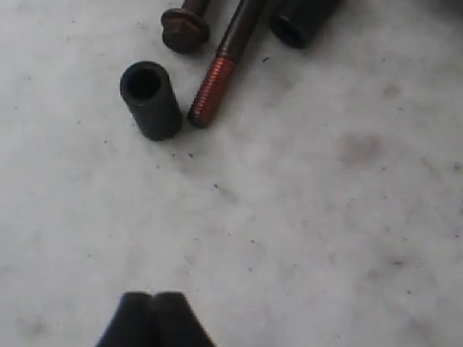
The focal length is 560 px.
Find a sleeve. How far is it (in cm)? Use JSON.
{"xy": [151, 99], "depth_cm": 18.9}
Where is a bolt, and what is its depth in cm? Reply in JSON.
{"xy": [240, 30], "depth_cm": 21.6}
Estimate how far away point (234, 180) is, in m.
0.210
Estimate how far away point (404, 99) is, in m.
0.204
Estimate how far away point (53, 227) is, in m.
0.220
